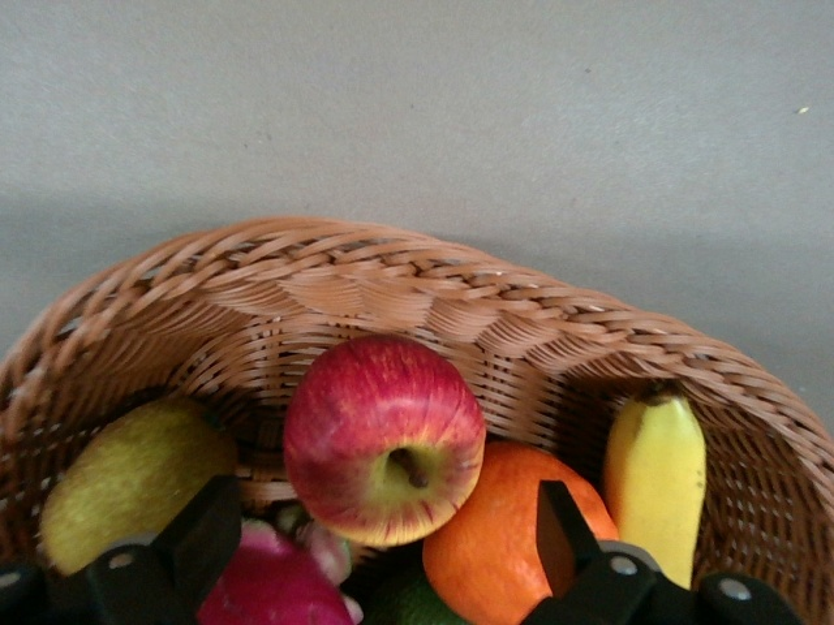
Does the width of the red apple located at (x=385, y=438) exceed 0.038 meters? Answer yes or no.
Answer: Yes.
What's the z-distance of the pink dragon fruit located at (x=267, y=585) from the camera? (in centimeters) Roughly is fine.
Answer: 17 centimeters.
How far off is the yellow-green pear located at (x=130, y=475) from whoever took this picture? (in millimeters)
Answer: Estimated at 161 millimeters.
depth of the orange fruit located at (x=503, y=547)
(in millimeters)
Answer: 175 millimeters from the camera.
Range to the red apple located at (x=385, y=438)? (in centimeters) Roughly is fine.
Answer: Around 16 centimeters.
